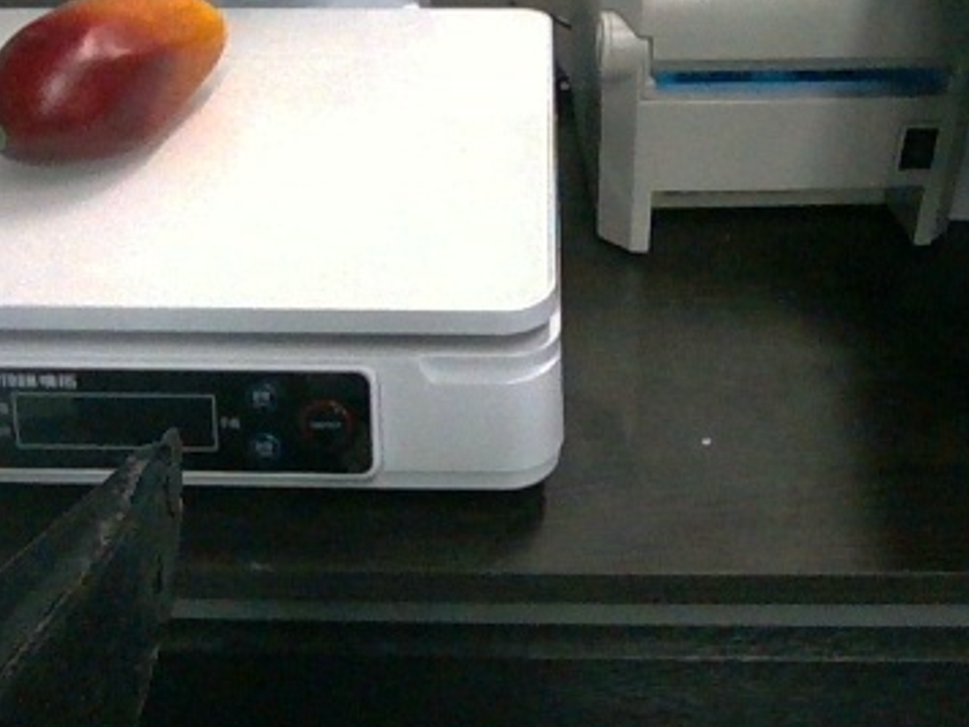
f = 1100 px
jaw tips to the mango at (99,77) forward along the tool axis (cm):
29.4
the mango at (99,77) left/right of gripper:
left
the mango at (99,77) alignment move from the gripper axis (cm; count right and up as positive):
-16.6, -8.4
